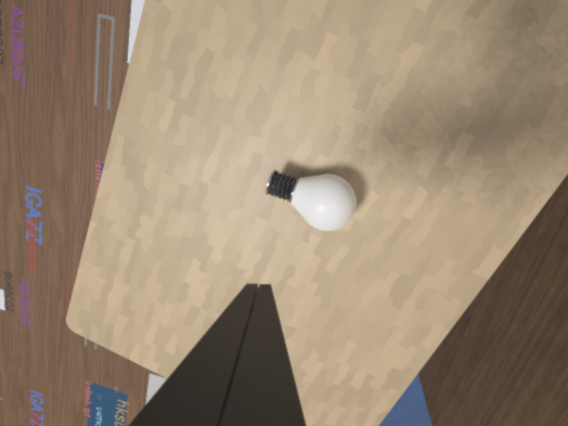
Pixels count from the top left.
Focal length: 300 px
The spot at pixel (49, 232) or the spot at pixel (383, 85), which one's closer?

The spot at pixel (383, 85)

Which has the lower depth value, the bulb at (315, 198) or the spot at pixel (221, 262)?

The bulb at (315, 198)

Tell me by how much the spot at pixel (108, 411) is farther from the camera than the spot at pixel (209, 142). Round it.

15 centimeters

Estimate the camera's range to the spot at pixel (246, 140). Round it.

31 centimeters

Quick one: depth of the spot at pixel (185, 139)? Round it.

32 centimeters

